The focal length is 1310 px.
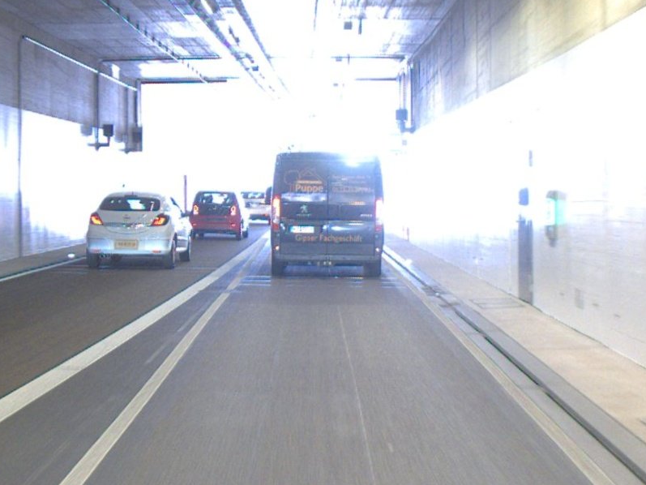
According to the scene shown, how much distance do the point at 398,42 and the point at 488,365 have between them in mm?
22239

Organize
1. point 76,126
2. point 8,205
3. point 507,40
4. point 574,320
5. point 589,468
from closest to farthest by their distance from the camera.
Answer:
1. point 589,468
2. point 574,320
3. point 507,40
4. point 8,205
5. point 76,126

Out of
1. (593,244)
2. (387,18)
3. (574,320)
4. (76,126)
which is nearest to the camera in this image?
(593,244)

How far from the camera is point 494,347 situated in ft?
44.0

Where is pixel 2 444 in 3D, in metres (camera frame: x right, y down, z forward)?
(-2.02, 1.21, 8.27)

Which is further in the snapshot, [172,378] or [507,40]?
[507,40]

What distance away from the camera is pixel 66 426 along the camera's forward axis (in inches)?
347

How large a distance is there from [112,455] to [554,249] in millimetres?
9371

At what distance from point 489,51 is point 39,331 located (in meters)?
10.1

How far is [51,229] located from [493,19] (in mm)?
13296

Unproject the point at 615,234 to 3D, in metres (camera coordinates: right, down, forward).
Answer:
(2.88, -0.08, 12.95)

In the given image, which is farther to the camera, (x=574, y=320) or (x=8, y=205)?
(x=8, y=205)

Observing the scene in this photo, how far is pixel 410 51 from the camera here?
116ft

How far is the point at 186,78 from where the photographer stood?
1717 inches

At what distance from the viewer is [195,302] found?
18.2 meters

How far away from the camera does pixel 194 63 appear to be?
3864 centimetres

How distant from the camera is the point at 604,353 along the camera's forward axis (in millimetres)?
12601

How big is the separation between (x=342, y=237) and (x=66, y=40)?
472 inches

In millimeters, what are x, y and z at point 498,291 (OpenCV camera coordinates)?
(2622, 693, 19585)

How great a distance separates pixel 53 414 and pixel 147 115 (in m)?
37.4

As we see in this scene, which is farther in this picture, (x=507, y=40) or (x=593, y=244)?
(x=507, y=40)

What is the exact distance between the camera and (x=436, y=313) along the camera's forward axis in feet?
55.7

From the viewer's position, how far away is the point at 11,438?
8.37 m
